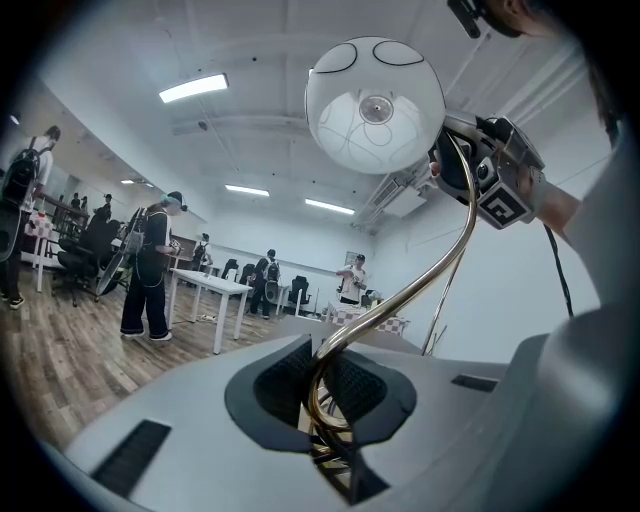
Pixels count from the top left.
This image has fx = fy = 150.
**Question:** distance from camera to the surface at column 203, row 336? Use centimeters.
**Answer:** 151.1 centimeters

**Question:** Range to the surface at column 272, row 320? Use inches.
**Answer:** 120.0 inches

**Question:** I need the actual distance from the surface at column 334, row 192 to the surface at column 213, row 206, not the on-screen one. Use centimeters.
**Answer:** 399.7 centimeters

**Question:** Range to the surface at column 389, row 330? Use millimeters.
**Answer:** 1672 millimeters

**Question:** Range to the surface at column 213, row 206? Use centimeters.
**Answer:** 436.4 centimeters

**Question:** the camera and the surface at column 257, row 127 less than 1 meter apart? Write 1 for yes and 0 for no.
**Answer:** 0

